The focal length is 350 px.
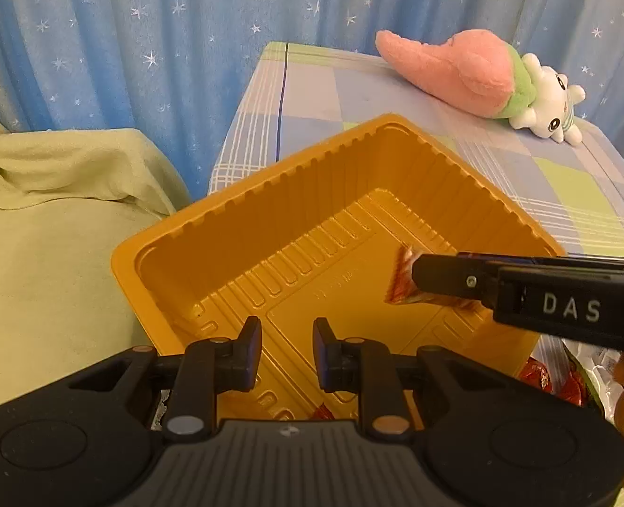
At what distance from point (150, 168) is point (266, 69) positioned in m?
0.345

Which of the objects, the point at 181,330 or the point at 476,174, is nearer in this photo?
the point at 181,330

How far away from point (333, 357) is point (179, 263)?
14.6 centimetres

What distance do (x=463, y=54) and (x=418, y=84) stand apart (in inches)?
3.66

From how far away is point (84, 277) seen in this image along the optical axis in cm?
59.5

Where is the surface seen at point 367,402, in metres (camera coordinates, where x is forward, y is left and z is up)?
(0.071, -0.012, -0.032)

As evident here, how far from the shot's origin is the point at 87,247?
25.00 inches

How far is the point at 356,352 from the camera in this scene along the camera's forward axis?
0.102 meters

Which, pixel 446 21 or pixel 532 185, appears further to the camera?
pixel 446 21

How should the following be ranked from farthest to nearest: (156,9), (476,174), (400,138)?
(156,9), (400,138), (476,174)

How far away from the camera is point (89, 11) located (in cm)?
50.8

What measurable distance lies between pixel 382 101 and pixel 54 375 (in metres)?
0.702

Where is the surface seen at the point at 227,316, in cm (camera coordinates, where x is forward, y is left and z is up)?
(23.8, 5.9, -4.4)

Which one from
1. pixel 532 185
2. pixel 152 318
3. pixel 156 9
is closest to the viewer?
pixel 152 318

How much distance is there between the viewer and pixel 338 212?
30.5cm

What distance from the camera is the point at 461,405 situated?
2.57 inches

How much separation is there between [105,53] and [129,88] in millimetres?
110

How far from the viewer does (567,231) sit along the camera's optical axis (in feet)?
1.147

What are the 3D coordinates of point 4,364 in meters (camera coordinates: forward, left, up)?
(0.450, 0.580, -0.223)

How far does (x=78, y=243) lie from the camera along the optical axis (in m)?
0.637

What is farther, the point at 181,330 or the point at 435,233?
the point at 435,233

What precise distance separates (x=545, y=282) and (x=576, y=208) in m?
0.421

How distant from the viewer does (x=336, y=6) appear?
0.534 metres
